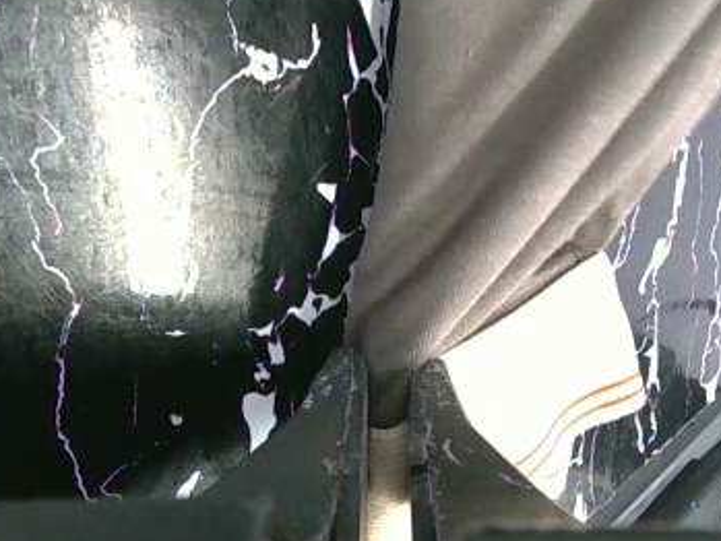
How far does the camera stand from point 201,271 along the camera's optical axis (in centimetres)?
12.6

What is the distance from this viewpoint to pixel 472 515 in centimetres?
8.1

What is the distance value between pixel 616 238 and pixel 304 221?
0.12m

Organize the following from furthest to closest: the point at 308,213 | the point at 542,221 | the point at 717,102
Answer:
1. the point at 717,102
2. the point at 542,221
3. the point at 308,213

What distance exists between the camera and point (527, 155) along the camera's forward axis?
0.521ft

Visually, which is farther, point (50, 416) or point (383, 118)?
point (383, 118)

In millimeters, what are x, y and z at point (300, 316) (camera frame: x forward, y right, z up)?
(144, -10, -8)

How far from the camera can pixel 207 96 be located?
4.76 inches

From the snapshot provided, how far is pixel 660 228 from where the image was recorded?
0.25m

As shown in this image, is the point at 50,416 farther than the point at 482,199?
No

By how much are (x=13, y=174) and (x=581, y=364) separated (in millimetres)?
130

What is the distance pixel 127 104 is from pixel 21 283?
2.8 centimetres

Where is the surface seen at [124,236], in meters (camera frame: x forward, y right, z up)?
(0.116, -0.033, 0.005)

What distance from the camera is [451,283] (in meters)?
0.15

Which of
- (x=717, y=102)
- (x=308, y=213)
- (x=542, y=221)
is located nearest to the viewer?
(x=308, y=213)

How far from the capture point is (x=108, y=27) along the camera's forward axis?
108 millimetres

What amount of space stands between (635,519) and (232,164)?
255 millimetres

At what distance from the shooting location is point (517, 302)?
0.553ft

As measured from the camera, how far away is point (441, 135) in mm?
146

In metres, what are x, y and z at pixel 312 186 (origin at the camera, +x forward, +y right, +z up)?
(0.140, -0.008, 0.014)

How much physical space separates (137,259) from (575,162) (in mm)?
92

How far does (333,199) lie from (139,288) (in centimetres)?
4.0
